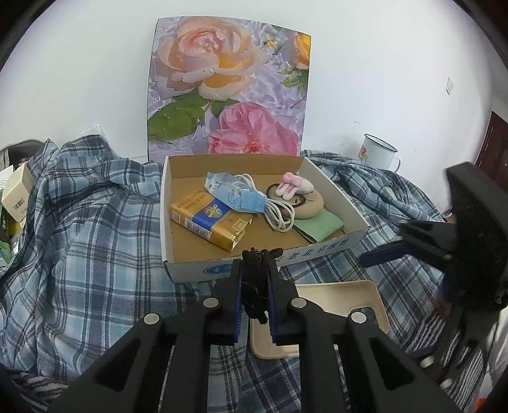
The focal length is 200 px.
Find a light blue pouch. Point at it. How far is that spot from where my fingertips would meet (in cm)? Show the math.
Where the fingertips would meet: pixel (253, 265), depth ~ 13.1 cm
Light blue pouch: pixel (223, 185), depth ~ 23.0 cm
Forward = object depth - fingertip depth = 23.0 - 13.1 = 9.9 cm
Right of the fingertips ~ -3.6 cm
Down from the fingertips ~ -6.9 cm
Total distance = sqrt(forward**2 + right**2 + down**2) = sqrt(9.9**2 + (-3.6)**2 + (-6.9)**2) = 12.6 cm
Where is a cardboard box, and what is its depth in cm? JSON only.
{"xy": [178, 175], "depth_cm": 27.8}
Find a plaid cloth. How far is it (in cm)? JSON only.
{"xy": [106, 191], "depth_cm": 23.2}
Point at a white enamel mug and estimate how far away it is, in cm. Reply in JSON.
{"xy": [378, 154], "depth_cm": 40.6}
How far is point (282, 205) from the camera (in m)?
0.235
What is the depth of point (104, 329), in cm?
11.3
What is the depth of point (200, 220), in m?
0.200
